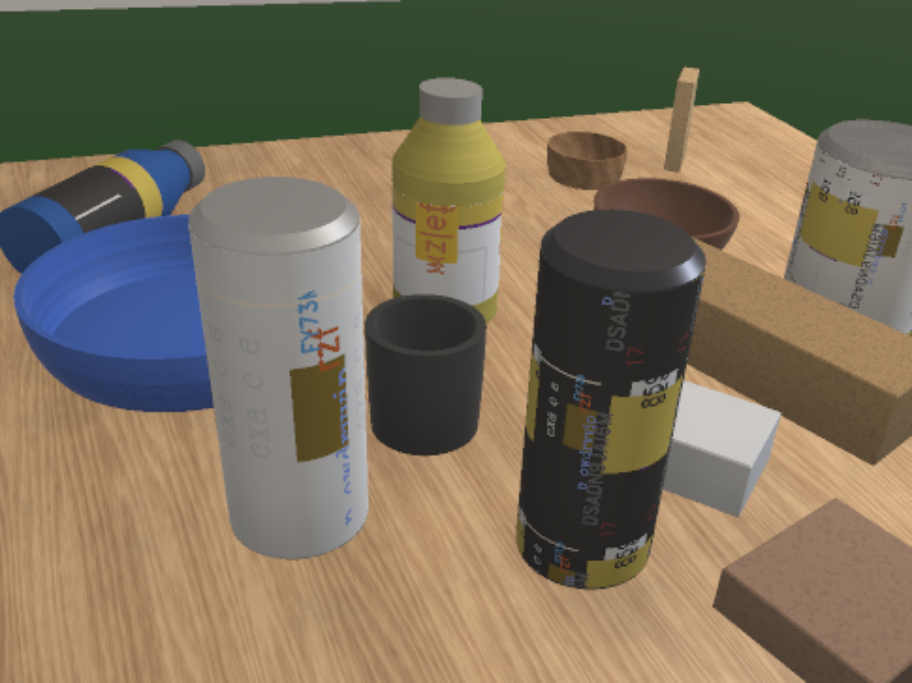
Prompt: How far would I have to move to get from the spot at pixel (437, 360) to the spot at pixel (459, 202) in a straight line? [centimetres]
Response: About 10.9 centimeters

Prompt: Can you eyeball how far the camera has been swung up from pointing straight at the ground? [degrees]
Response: About 58 deg

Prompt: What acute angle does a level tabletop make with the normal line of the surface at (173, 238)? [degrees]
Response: About 6 deg

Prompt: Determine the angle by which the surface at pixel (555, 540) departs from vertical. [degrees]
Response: About 0 deg

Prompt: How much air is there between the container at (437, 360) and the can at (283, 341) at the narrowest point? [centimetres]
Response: About 2.9 centimeters

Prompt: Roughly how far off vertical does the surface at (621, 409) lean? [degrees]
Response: About 0 deg

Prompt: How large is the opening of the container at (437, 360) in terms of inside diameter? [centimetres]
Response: About 4.4 centimeters

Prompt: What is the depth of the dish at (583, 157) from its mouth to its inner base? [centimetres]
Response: About 2.0 centimeters

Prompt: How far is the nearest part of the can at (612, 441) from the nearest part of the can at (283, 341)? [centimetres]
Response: About 5.9 centimeters

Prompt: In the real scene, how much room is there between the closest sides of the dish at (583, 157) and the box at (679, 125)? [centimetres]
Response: About 3.6 centimeters

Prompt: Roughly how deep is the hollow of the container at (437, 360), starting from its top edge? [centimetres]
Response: About 5.0 centimeters

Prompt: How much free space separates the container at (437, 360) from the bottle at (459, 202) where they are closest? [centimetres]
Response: About 5.5 centimeters

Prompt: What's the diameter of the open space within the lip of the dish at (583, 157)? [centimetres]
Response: About 5.4 centimeters

